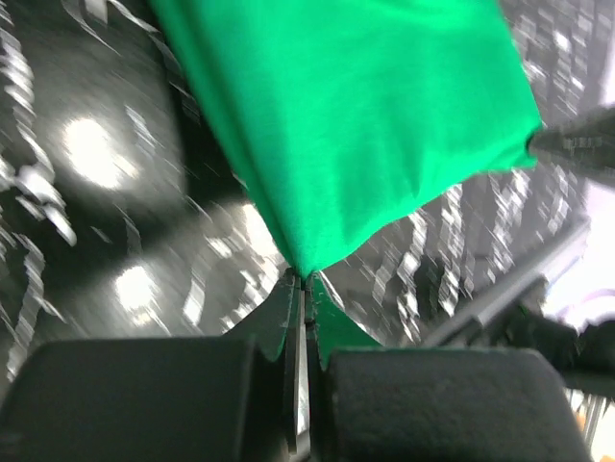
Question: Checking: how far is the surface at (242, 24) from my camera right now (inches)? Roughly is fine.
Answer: About 6 in

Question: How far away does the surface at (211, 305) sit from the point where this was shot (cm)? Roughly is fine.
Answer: About 19 cm

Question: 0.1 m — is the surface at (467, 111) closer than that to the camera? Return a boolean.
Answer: False

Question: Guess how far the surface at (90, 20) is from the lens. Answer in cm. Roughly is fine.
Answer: About 13 cm

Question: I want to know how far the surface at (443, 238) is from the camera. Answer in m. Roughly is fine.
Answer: About 0.33 m

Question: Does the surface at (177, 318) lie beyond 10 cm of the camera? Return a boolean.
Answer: True

